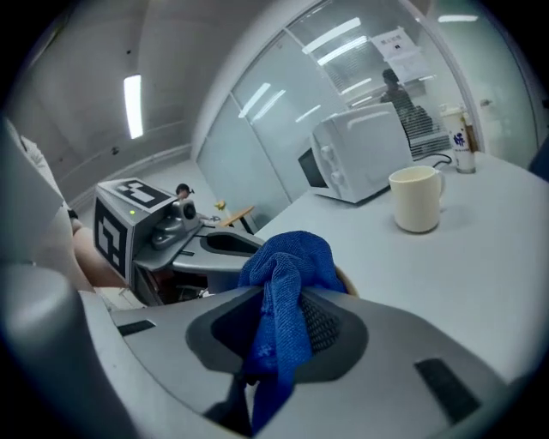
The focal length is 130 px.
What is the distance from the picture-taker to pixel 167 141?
2.146 metres

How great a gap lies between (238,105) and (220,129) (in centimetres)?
60.5

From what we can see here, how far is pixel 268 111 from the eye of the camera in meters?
1.274

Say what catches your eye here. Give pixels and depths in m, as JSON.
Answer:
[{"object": "blue cloth", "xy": [287, 258], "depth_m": 0.102}]

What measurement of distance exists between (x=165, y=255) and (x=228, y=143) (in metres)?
2.337

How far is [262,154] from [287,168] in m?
0.434

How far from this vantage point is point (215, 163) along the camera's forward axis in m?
2.343

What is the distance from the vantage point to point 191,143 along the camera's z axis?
244.7 cm

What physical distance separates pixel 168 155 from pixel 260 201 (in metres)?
2.484

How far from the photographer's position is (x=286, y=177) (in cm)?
165.4

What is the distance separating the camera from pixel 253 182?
2041mm

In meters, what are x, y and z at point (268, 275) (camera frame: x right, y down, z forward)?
(-0.007, 0.044, 0.100)

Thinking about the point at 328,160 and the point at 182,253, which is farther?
the point at 328,160

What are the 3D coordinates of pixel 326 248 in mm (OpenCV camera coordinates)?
(43, 24, 110)

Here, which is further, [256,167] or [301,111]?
[256,167]

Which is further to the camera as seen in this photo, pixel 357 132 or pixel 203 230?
pixel 357 132

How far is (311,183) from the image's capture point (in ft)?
2.073

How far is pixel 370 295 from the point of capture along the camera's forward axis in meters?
0.125
